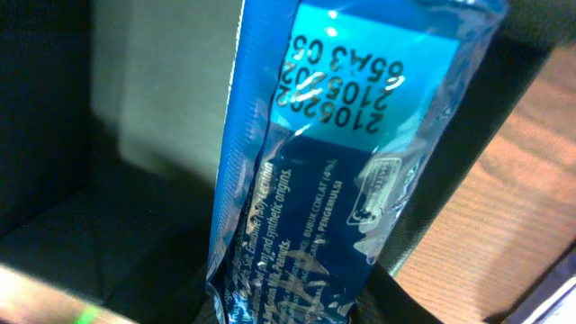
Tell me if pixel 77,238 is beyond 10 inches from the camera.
Nope
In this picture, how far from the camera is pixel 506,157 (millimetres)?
158
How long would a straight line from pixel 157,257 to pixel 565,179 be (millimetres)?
248
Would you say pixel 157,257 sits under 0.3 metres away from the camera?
Yep
